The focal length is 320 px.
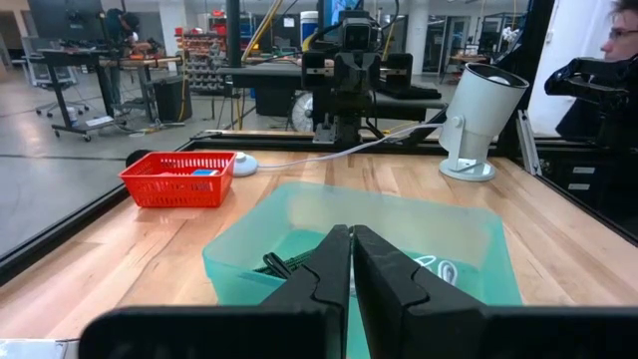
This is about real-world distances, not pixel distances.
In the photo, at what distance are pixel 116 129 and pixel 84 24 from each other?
95.9cm

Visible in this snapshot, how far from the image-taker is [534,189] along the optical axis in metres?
0.43

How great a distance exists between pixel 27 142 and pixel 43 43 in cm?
97.1

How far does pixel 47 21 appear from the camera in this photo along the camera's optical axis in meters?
2.81

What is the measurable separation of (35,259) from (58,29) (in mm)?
3568

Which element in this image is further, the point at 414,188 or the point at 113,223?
the point at 414,188

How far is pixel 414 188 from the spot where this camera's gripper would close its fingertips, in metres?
0.34

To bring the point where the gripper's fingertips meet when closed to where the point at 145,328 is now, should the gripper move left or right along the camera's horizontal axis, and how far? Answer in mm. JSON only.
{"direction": "left", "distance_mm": 29}

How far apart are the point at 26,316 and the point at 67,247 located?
8.9 centimetres

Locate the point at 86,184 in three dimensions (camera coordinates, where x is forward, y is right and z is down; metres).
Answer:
(2.042, -1.506, 0.016)

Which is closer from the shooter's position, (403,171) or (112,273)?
(112,273)

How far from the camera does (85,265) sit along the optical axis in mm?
302

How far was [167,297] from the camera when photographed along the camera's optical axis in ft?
0.89

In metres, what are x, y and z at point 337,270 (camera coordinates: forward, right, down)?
(0.071, 0.003, 0.019)

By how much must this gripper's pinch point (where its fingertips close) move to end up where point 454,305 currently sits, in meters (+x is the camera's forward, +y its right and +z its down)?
(-0.053, 0.013, 0.003)

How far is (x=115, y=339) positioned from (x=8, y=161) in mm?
3243

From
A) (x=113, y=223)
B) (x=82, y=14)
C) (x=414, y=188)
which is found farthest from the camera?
(x=82, y=14)

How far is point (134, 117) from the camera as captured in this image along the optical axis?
10.632 feet

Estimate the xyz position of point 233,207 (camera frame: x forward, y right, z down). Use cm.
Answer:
(39.3, -10.7, 3.1)

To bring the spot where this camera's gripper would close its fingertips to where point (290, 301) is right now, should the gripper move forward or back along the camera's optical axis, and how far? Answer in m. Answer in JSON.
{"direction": "back", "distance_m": 0.052}

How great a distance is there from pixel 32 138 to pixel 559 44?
4.94 m

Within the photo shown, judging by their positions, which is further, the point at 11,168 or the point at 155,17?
the point at 155,17

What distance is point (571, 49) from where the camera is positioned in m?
3.11

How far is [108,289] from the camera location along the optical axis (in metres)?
0.28

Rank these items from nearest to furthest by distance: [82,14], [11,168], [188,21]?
[11,168] → [82,14] → [188,21]

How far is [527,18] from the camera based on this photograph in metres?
0.59

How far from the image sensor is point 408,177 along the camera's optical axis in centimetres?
46.4
